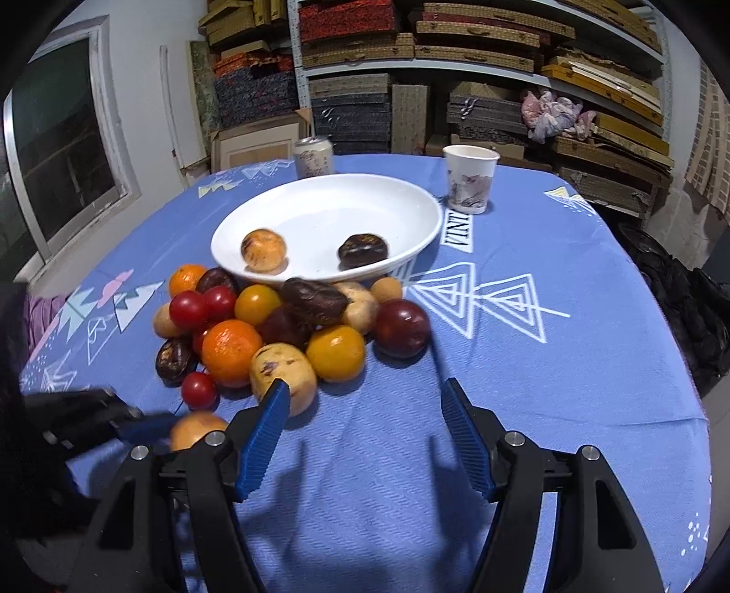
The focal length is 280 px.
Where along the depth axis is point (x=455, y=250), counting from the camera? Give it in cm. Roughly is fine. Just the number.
28

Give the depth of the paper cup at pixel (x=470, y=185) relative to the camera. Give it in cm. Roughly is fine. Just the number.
31

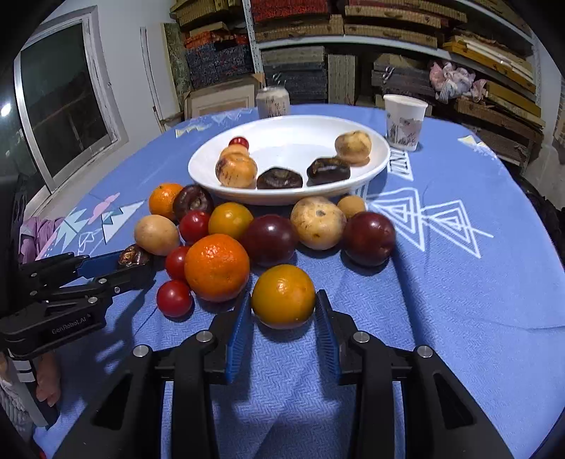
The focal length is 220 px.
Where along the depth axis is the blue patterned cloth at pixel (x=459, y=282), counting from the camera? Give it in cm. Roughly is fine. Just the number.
13

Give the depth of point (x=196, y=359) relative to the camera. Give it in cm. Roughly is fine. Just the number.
6

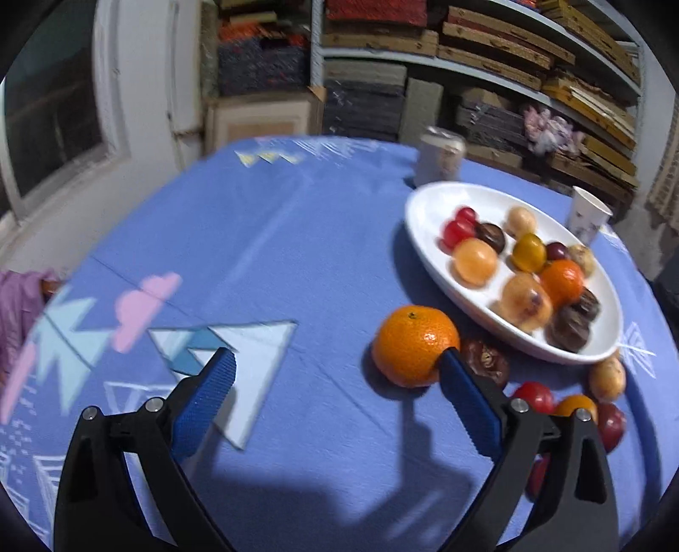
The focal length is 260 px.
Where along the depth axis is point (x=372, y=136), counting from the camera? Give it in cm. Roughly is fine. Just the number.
116

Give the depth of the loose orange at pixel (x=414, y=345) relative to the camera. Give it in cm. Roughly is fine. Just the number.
12

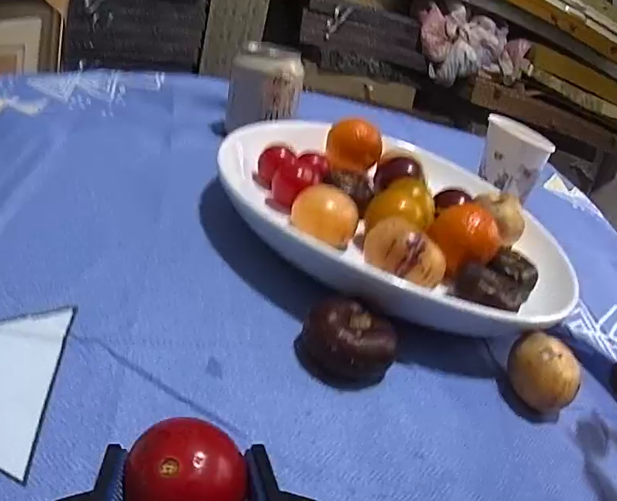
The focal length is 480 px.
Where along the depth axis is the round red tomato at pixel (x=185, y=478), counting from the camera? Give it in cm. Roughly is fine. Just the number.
10

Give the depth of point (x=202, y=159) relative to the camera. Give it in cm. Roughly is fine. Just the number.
37

